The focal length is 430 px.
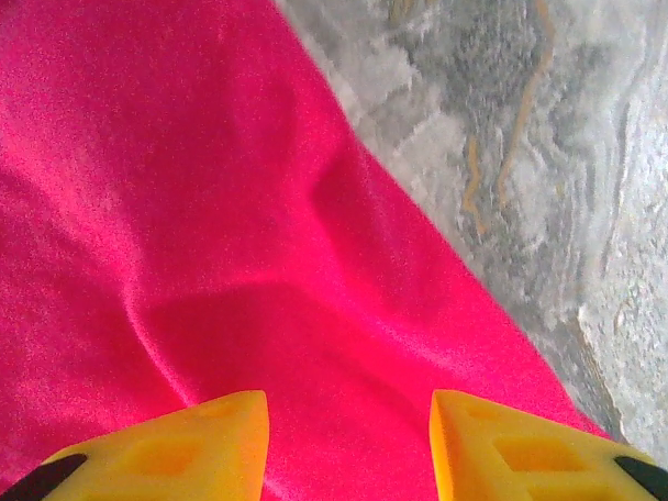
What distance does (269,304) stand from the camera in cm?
11.1

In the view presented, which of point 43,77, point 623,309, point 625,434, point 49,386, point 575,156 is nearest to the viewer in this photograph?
point 43,77

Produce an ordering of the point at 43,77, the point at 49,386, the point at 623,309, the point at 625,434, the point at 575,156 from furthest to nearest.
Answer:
the point at 625,434
the point at 623,309
the point at 575,156
the point at 49,386
the point at 43,77

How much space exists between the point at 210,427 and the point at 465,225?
3.33 inches

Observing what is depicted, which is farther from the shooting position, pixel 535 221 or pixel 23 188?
pixel 535 221

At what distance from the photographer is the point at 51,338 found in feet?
0.329

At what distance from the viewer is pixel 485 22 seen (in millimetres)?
102

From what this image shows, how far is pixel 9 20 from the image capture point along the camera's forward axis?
0.075 metres

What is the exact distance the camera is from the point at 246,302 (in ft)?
0.360

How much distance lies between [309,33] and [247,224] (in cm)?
4.3

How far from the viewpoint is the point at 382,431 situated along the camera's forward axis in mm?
137

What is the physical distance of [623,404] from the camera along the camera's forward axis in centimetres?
18.5

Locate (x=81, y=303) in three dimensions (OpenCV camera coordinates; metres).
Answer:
(-0.058, 0.012, 0.100)

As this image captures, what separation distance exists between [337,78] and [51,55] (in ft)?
0.180

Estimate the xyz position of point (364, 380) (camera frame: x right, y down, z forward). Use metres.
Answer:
(0.009, 0.039, 0.128)

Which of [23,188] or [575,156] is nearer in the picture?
[23,188]

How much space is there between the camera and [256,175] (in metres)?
0.097

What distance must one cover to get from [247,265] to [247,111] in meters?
0.036

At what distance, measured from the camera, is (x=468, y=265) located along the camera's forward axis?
127mm

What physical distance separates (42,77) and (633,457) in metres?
0.117

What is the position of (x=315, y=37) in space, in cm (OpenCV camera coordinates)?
(-0.4, -4.5, 9.1)

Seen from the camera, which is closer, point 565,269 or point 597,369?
point 565,269

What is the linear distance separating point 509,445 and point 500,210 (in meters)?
0.072
